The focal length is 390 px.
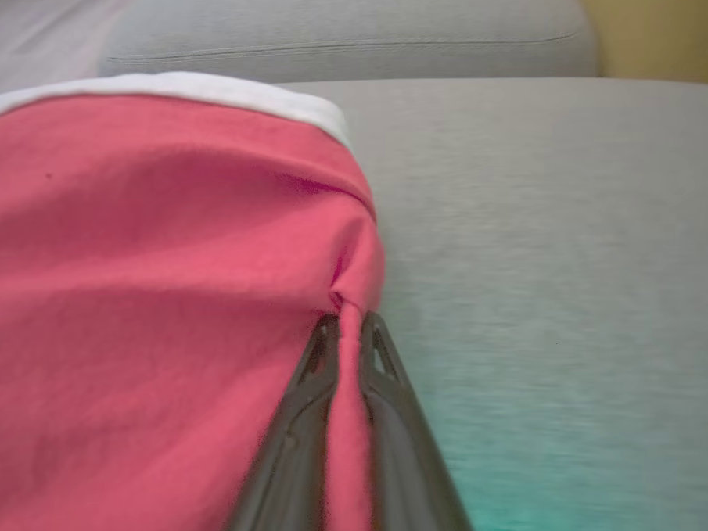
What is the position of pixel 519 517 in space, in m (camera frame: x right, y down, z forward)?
(0.043, 0.066, 0.096)

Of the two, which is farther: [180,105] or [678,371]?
[180,105]

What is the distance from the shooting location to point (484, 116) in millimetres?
230

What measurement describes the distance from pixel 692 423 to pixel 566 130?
0.164m

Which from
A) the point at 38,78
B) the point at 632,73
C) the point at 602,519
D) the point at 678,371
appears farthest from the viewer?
the point at 38,78

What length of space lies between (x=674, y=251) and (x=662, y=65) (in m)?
0.312

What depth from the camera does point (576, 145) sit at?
20.7cm

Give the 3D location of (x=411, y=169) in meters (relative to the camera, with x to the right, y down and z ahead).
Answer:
(0.028, -0.047, 0.193)

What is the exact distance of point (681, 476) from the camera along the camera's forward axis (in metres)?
0.101

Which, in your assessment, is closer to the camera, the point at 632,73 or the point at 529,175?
the point at 529,175

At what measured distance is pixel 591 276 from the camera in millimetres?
147

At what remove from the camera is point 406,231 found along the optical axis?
0.537 feet

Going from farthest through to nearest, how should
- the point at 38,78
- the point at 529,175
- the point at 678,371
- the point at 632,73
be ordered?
the point at 38,78, the point at 632,73, the point at 529,175, the point at 678,371

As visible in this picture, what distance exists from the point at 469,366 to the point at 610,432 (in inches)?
1.71

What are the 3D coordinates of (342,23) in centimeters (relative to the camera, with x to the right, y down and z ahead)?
(-1.2, -24.5, 40.5)

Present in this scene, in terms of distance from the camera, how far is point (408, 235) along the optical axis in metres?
0.162

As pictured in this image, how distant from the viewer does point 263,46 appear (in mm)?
401

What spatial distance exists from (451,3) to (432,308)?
1.324ft

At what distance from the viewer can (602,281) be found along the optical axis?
145 millimetres

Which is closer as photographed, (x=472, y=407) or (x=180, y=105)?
(x=472, y=407)

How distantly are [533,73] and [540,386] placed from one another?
1.234 feet

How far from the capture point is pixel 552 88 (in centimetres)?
25.6

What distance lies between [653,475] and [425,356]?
0.070m
